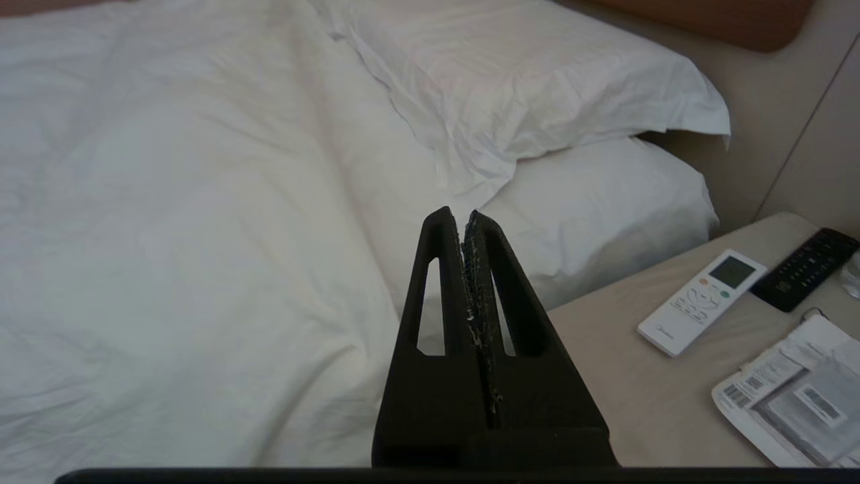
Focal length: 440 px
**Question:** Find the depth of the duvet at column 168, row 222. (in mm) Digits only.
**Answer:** 465

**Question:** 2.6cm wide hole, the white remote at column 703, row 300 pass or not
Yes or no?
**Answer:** No.

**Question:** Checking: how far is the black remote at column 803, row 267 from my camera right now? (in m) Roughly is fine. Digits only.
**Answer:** 0.56

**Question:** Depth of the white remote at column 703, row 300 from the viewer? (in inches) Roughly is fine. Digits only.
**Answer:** 21

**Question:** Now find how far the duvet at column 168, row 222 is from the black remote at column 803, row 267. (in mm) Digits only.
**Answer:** 768

